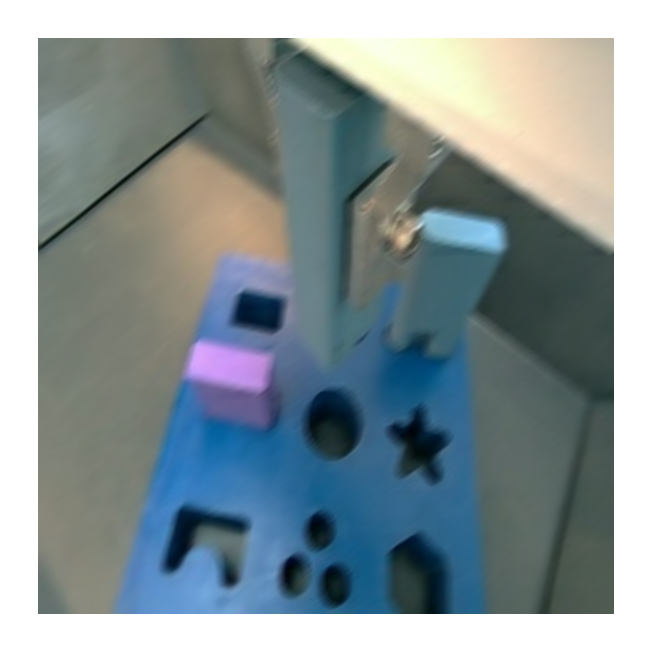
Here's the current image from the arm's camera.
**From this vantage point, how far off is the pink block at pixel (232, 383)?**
22.1 cm

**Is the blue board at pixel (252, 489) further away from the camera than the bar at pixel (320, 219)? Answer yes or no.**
yes

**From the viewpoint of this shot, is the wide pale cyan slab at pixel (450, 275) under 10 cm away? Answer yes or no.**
no

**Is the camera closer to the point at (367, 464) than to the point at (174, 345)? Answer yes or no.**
yes

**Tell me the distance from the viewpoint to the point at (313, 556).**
22.8 cm

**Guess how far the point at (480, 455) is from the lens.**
31.2 cm

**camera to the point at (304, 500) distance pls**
24.2 cm

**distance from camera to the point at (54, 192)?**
39.0 cm

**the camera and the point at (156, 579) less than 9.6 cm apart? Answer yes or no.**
no

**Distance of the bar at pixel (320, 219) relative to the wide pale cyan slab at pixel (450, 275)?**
13.7 cm

